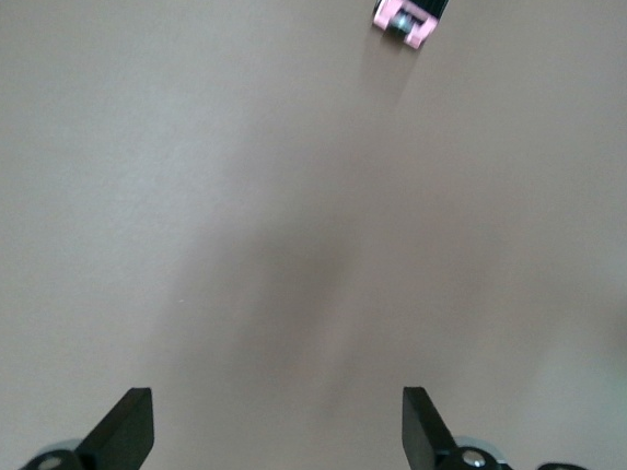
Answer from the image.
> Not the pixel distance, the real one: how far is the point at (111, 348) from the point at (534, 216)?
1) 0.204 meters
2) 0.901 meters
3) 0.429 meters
3)
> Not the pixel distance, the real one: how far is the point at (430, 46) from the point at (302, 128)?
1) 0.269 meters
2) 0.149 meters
2)
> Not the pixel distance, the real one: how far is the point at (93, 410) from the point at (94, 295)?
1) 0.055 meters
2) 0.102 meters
2)
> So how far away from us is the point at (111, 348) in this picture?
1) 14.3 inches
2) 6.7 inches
1)
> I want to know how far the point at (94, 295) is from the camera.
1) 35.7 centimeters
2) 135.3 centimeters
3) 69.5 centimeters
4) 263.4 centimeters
1)
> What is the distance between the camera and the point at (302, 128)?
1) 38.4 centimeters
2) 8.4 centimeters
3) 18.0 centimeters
1)
